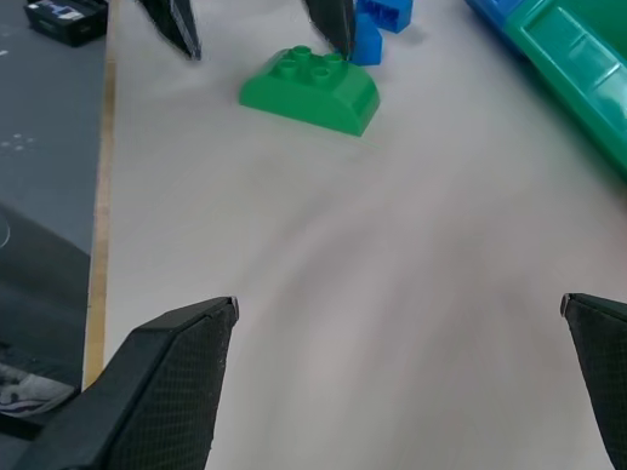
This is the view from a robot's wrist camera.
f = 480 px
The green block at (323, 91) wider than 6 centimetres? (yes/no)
no
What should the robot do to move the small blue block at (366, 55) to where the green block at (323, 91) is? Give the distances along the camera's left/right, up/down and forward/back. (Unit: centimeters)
1.8 to the left; 3.8 down; 4.9 back
